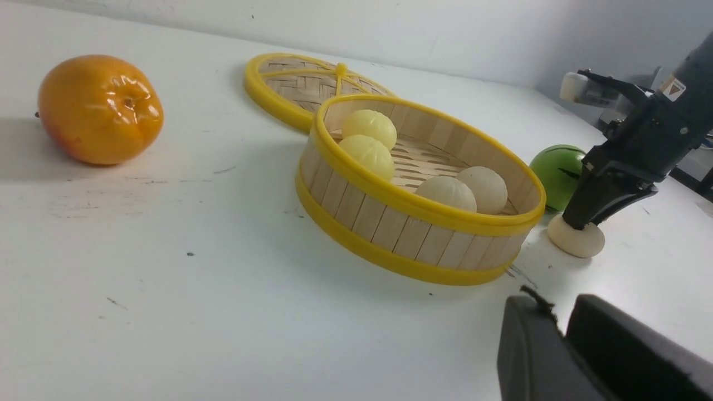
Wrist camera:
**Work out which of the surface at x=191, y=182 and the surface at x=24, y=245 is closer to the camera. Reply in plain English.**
Weighing the surface at x=191, y=182 against the surface at x=24, y=245 for camera distance, the nearer is the surface at x=24, y=245.

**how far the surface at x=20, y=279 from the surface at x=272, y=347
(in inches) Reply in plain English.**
In the real scene, the surface at x=20, y=279 and the surface at x=272, y=347 are separated by 5.6 inches, point to point.

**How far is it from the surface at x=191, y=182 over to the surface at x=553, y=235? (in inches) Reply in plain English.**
The real-world distance between the surface at x=191, y=182 and the surface at x=553, y=235 is approximately 14.2 inches.

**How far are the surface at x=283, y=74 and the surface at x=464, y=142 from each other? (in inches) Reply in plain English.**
The surface at x=464, y=142 lies at a distance from the surface at x=283, y=74 of about 9.0 inches.

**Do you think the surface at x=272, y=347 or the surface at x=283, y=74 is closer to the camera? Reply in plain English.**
Checking the surface at x=272, y=347 against the surface at x=283, y=74, the one with less depth is the surface at x=272, y=347.

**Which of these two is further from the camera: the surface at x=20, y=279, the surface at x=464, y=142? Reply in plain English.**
Given the surface at x=20, y=279 and the surface at x=464, y=142, the farther one from the lens is the surface at x=464, y=142.

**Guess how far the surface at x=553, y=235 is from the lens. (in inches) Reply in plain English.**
The estimated depth of the surface at x=553, y=235 from the camera is 20.6 inches.

